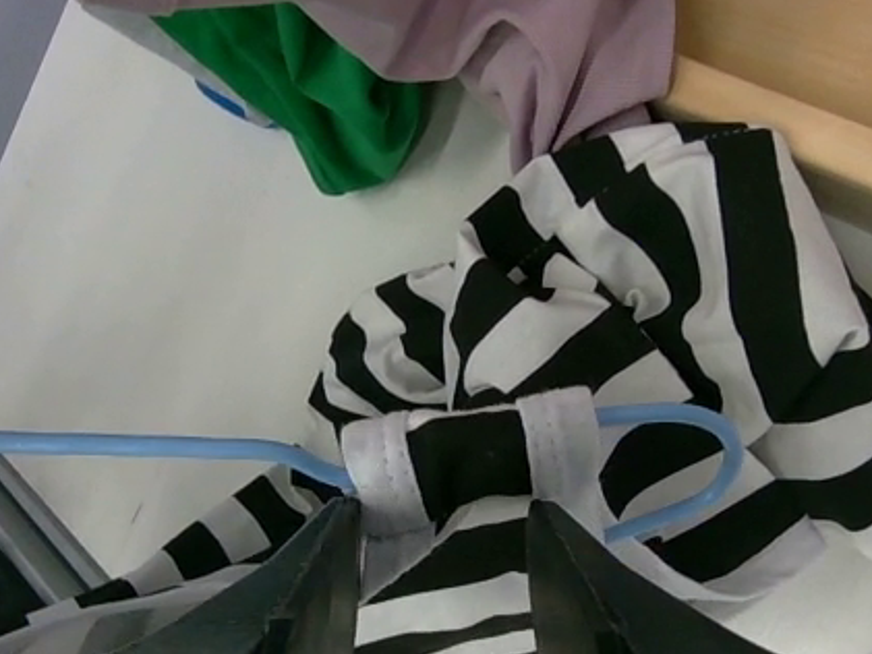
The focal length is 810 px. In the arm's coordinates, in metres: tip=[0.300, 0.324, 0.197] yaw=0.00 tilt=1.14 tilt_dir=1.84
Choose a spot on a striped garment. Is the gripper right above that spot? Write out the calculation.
Striped garment: at (657, 261)
Going straight down, the gripper lands at: (484, 524)
Error right in the image ≈ 0.011 m
Error up in the image ≈ 0.087 m
Image right, in the arm's axes = (cos(yaw), sin(yaw)) = (cos(0.00), sin(0.00)) = (1.000, 0.000)
Image up, in the arm's axes = (-sin(yaw), cos(yaw)) = (0.000, 1.000)
Move = error right · image right + error up · image up = 0.011 · (1.000, 0.000) + 0.087 · (0.000, 1.000) = (0.011, 0.087) m
Goal = tip + move = (0.300, 0.324) + (0.011, 0.087) = (0.311, 0.411) m
Length of the move = √(0.011² + 0.087²) = 0.088 m
Lined up (within 0.02 m)? 0.088 ≥ 0.02, so no
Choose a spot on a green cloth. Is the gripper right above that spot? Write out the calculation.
Green cloth: at (353, 125)
Going straight down, the gripper lands at: (484, 524)
Error right in the image ≈ -0.113 m
Error up in the image ≈ 0.176 m
Image right, in the arm's axes = (cos(yaw), sin(yaw)) = (cos(0.00), sin(0.00)) = (1.000, 0.000)
Image up, in the arm's axes = (-sin(yaw), cos(yaw)) = (0.000, 1.000)
Move = error right · image right + error up · image up = -0.113 · (1.000, 0.000) + 0.176 · (0.000, 1.000) = (-0.113, 0.176) m
Goal = tip + move = (0.300, 0.324) + (-0.113, 0.176) = (0.187, 0.500) m
Length of the move = √((-0.113)² + 0.176²) = 0.209 m
Lined up (within 0.02 m)? 0.209 ≥ 0.02, so no
